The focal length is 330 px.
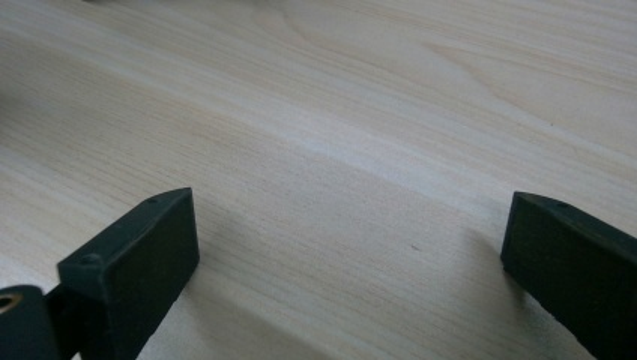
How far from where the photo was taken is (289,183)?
10.9cm

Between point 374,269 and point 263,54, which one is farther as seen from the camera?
point 263,54

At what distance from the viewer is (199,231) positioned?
9.8 centimetres

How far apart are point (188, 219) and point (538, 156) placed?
0.116 metres

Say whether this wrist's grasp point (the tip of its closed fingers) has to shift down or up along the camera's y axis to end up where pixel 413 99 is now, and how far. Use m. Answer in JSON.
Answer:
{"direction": "up", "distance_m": 0.038}

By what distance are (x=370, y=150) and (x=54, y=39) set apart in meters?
0.149

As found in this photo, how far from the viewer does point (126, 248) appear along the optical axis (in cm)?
5.7

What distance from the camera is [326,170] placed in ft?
0.367

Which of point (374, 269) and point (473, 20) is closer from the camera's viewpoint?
point (374, 269)

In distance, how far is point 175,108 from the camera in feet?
0.411

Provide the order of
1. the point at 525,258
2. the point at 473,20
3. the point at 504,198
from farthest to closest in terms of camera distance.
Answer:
1. the point at 473,20
2. the point at 504,198
3. the point at 525,258

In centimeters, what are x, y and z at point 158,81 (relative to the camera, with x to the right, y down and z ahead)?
(-6.5, -4.0, 13.2)

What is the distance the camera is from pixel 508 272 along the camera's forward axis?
0.088 meters

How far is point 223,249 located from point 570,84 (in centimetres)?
14.6

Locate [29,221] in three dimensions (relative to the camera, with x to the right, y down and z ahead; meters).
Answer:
(-0.093, 0.013, 0.104)

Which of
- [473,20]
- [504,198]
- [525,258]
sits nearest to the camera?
[525,258]

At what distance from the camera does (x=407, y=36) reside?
0.469ft

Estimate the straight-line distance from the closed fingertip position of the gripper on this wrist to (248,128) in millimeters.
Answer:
44

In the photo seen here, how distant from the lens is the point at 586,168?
11.2 centimetres

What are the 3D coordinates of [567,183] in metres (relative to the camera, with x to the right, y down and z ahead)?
(0.084, 0.001, 0.109)

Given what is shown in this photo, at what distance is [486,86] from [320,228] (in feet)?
0.290

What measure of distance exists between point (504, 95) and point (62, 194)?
0.164m

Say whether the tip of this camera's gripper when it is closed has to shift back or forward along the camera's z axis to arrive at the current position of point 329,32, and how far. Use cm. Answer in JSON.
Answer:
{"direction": "forward", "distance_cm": 3.3}

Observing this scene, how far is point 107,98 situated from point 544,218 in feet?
0.492

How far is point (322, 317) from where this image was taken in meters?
0.090

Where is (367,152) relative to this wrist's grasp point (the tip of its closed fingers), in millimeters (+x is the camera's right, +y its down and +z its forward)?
(8, -16, 2)
